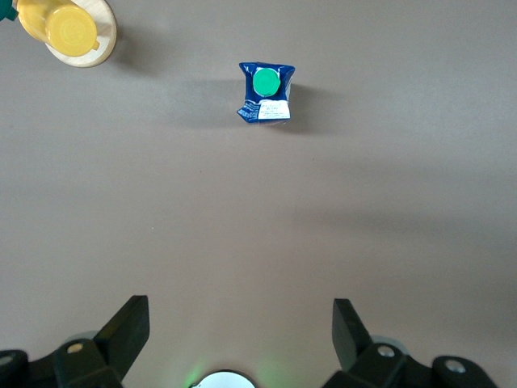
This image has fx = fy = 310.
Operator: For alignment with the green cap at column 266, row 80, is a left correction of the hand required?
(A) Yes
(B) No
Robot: (B) No
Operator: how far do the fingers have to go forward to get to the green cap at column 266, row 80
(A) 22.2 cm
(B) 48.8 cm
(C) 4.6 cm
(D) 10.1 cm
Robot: (A) 22.2 cm
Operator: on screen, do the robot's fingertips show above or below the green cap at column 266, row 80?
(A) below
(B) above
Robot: (A) below
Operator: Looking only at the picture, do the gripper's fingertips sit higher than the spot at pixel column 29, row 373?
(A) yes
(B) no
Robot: (A) yes
